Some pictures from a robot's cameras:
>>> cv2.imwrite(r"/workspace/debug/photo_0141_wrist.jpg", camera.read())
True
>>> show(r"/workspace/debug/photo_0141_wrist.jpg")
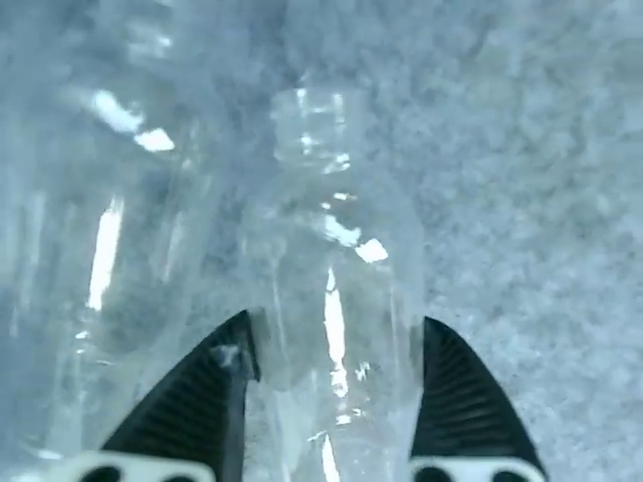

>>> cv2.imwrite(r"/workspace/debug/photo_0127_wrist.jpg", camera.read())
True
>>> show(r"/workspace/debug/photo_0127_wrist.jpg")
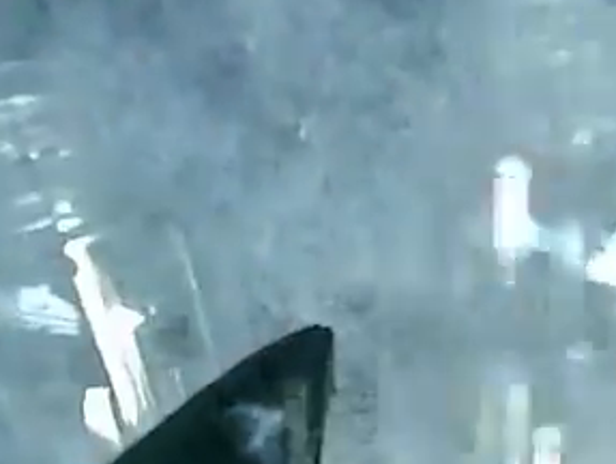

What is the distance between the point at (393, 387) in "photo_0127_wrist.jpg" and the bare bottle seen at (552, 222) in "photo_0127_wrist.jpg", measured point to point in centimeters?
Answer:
4.1 cm.
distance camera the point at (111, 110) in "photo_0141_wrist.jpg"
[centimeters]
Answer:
11.0 cm.
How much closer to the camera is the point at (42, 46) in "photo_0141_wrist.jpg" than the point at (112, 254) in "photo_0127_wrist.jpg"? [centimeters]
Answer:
5.0 cm.
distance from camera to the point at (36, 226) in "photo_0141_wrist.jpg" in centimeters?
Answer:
12.3 cm.
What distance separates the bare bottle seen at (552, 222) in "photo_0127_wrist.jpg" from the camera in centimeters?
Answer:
13.7 cm.
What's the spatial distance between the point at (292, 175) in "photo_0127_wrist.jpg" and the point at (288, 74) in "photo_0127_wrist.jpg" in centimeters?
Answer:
1.6 cm.
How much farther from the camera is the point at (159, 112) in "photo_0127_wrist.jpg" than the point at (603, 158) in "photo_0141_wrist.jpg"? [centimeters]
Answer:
2.7 cm.
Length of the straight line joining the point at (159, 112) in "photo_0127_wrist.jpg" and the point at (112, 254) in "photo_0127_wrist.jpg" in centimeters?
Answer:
2.7 cm.
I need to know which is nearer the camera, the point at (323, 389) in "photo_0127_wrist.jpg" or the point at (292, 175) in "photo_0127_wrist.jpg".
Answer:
The point at (323, 389) in "photo_0127_wrist.jpg".
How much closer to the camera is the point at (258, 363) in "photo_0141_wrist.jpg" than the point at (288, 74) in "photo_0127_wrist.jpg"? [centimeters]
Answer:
2.0 cm.
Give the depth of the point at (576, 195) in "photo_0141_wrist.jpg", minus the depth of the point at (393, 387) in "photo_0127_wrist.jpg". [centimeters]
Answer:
-4.5 cm.
